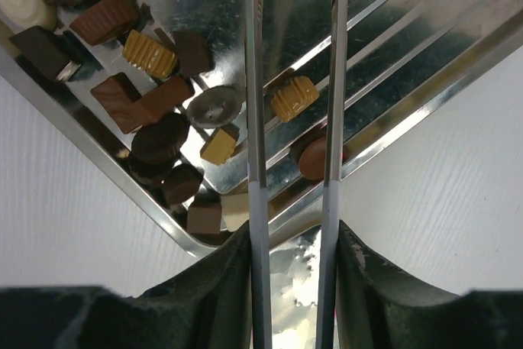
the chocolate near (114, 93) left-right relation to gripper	left
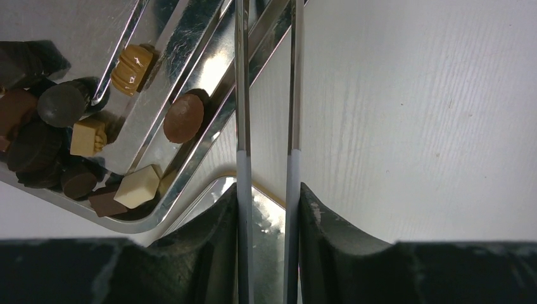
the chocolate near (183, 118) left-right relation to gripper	left
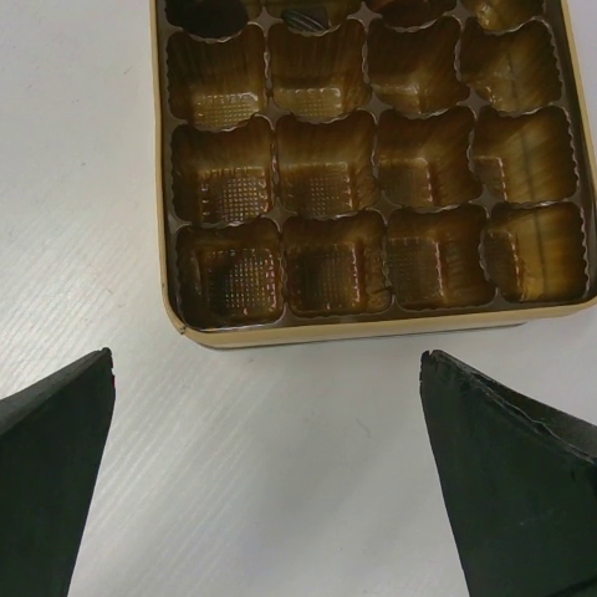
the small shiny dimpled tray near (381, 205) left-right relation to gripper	right
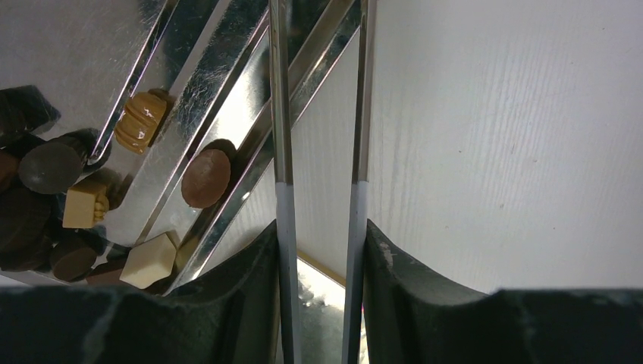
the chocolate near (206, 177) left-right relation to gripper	left
